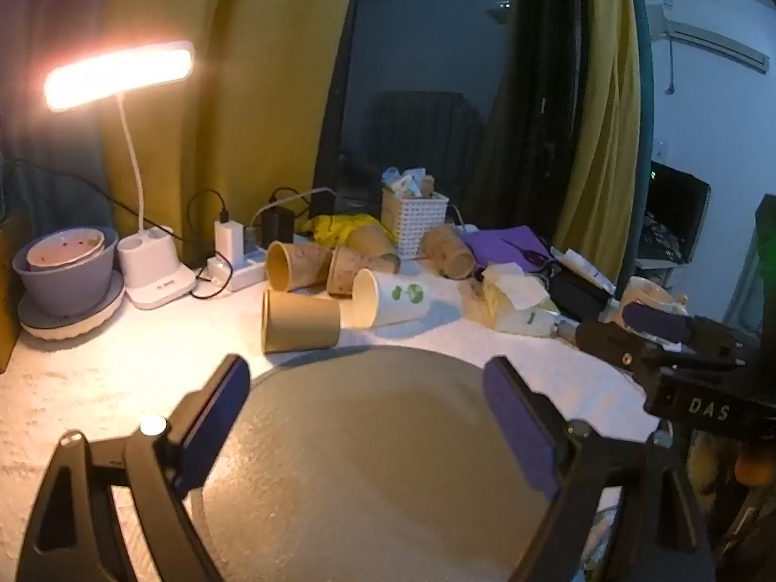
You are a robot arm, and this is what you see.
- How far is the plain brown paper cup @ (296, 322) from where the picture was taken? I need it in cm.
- 32 cm
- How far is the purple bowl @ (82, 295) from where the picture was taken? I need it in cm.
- 29 cm
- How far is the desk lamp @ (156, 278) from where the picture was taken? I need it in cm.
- 40 cm
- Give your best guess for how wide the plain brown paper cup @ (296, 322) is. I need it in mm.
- 58 mm
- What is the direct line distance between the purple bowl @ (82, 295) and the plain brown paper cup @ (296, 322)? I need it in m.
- 0.28 m
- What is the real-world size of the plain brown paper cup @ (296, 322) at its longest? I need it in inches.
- 3 in
